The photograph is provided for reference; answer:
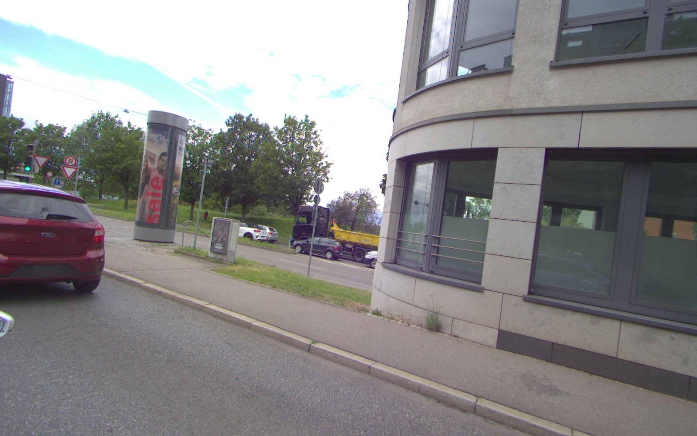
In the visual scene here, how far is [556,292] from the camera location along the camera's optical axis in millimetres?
4913

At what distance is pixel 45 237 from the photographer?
4.55m

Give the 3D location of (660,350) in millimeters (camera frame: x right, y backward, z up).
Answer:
(3616, -4171, -1368)

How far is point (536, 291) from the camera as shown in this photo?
16.5 feet

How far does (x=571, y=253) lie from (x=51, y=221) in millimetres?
6891

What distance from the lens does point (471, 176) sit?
8.74 meters

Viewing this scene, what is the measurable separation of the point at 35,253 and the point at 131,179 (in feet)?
147

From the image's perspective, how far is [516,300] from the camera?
498cm

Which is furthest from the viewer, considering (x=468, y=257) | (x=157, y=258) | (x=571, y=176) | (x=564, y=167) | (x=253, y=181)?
(x=253, y=181)

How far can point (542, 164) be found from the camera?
16.1ft

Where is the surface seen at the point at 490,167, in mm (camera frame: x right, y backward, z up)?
(2917, -7445, 1209)

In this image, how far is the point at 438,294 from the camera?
221 inches

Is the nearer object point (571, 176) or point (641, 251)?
point (641, 251)

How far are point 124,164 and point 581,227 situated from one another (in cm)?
4503

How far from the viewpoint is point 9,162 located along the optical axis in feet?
166

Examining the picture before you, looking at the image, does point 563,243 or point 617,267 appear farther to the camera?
point 563,243

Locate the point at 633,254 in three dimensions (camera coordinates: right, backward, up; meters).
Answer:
(3.58, -4.52, -0.33)

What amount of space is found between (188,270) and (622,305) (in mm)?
8042

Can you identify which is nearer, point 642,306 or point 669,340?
point 669,340

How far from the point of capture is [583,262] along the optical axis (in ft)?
15.7

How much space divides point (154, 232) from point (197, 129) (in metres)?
29.5

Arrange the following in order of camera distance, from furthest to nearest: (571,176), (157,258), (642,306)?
(157,258), (571,176), (642,306)

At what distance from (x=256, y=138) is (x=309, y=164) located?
12976 millimetres
